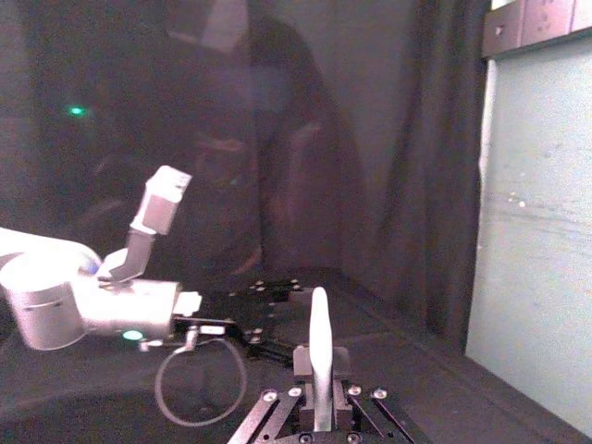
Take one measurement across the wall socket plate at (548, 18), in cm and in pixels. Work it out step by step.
Physical size ≈ 7.9 cm
Edge pixels: (524, 23), (571, 23)
Apparent size = 571 - 524 = 47 px
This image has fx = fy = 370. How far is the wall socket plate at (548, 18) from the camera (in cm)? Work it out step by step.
Depth = focal length × physical size / apparent size = 370 × 7.9 / 47 = 62.2 cm
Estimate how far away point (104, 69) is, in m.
0.689
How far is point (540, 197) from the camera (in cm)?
70.4
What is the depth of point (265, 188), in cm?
82.1
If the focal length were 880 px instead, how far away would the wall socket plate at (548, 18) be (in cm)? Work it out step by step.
Depth = focal length × physical size / apparent size = 880 × 7.9 / 47 = 147.9 cm
